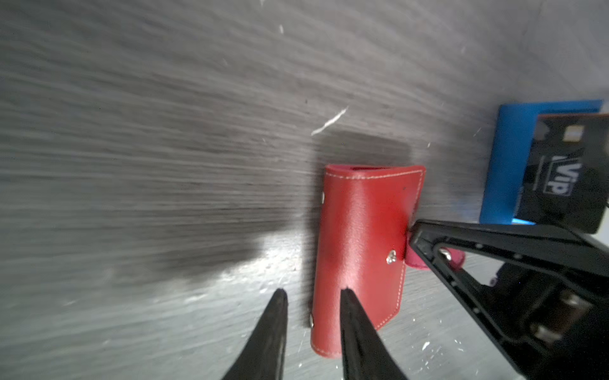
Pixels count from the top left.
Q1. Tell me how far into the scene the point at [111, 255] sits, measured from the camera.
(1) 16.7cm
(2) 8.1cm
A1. (2) 8.1cm

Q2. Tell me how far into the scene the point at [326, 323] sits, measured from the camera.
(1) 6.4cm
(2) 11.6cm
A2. (2) 11.6cm

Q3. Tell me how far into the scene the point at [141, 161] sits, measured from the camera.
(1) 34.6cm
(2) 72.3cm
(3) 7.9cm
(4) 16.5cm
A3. (3) 7.9cm

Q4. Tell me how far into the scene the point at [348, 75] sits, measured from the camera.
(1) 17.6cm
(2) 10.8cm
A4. (2) 10.8cm

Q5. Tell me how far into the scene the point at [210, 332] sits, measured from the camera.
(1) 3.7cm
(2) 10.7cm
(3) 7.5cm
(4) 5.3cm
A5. (2) 10.7cm

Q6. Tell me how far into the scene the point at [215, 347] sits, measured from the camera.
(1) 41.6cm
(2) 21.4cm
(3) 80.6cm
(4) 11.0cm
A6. (4) 11.0cm

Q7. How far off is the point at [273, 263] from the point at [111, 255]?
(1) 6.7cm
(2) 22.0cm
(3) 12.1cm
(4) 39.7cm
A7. (1) 6.7cm

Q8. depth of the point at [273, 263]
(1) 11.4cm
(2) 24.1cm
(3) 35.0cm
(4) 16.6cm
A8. (1) 11.4cm

